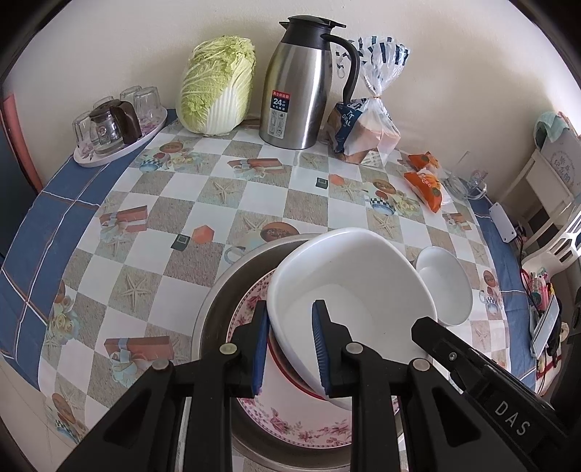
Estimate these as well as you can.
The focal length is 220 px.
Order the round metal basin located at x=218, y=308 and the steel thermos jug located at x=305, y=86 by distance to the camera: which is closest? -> The round metal basin, I think.
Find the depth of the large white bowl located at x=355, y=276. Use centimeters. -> Close to 16.0 cm.
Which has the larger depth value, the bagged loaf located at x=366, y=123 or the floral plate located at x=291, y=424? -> I'd go with the bagged loaf.
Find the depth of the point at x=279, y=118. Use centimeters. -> It's about 36.0 cm away.
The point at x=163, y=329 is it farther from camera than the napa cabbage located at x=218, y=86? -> No.
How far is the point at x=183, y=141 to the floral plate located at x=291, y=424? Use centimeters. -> I get 49.0 cm.
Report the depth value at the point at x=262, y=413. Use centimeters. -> Depth: 14.1 cm.
